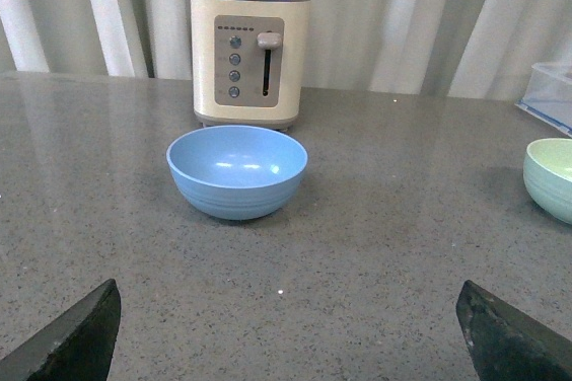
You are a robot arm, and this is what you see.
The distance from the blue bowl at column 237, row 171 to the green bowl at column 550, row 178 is 30.6 cm.
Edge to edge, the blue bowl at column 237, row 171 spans 11.8 cm.
